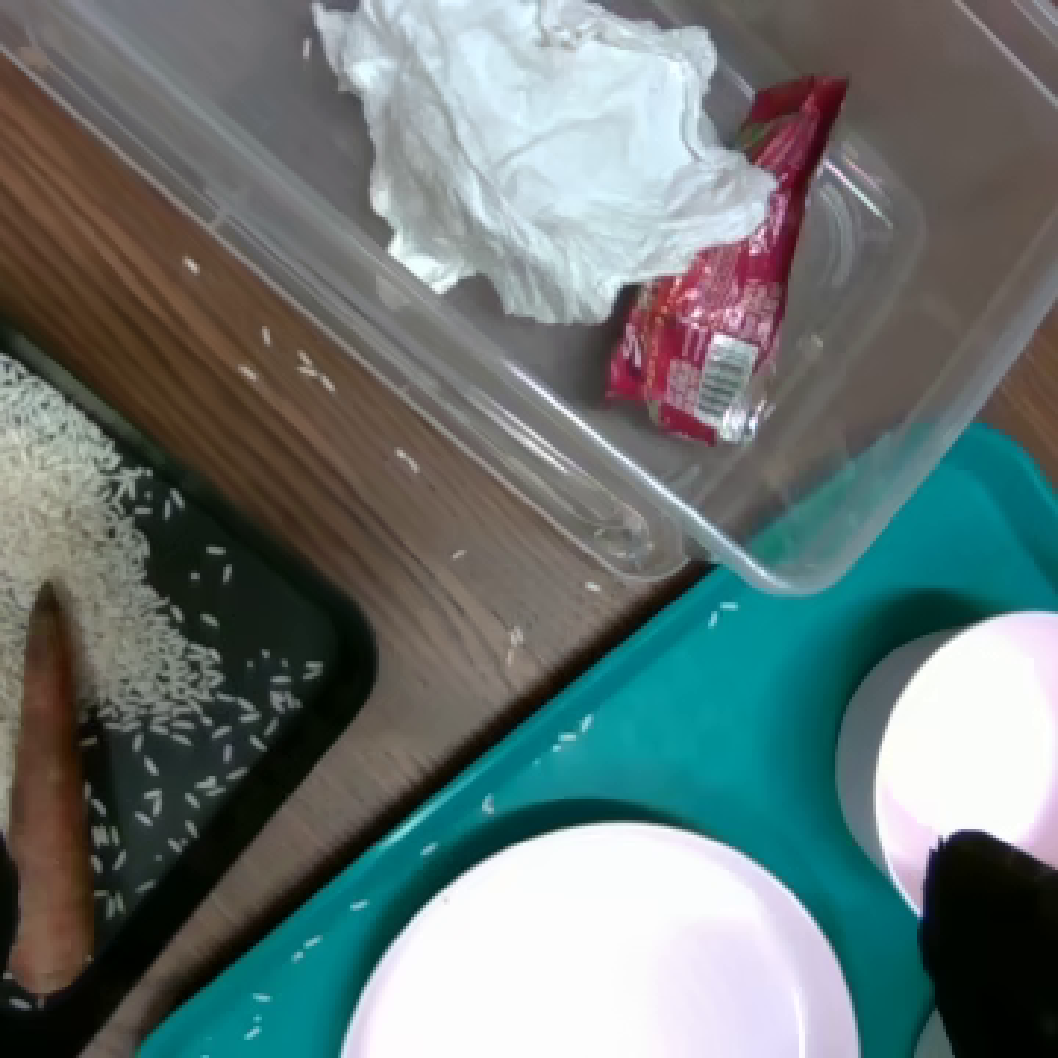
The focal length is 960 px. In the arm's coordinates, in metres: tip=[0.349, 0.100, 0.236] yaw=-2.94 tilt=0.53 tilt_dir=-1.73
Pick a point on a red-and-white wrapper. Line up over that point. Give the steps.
Red-and-white wrapper: pixel (689, 365)
Spot straight below the gripper: (331, 653)
Error right in the image ≈ 0.122 m
Error up in the image ≈ 0.102 m
Image right, in the arm's axes = (cos(yaw), sin(yaw)) = (cos(-2.94), sin(-2.94)) = (-0.980, -0.200)
Image up, in the arm's axes = (-sin(yaw), cos(yaw)) = (0.200, -0.980)
Move = error right * image right + error up * image up = 0.122 * (-0.980, -0.200) + 0.102 * (0.200, -0.980) = (-0.099, -0.124) m
Goal = tip + move = (0.349, 0.100) + (-0.099, -0.124) = (0.250, -0.024) m
Length of the move = sqrt((-0.099)^2 + (-0.124)^2) = 0.159 m
Lined up before moving (within 0.02 m)? 0.159 >= 0.02, so no
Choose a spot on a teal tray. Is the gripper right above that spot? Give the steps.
Teal tray: pixel (683, 739)
Spot straight below the gripper: (331, 653)
Error right in the image ≈ 0.130 m
Error up in the image ≈ -0.033 m
Image right, in the arm's axes = (cos(yaw), sin(yaw)) = (cos(-2.94), sin(-2.94)) = (-0.980, -0.200)
Image up, in the arm's axes = (-sin(yaw), cos(yaw)) = (0.200, -0.980)
Move = error right * image right + error up * image up = 0.130 * (-0.980, -0.200) + (-0.033) * (0.200, -0.980) = (-0.134, 0.006) m
Goal = tip + move = (0.349, 0.100) + (-0.134, 0.006) = (0.215, 0.106) m
Length of the move = sqrt((-0.134)^2 + 0.006^2) = 0.134 m
Lined up (within 0.02 m)? 0.134 >= 0.02, so no
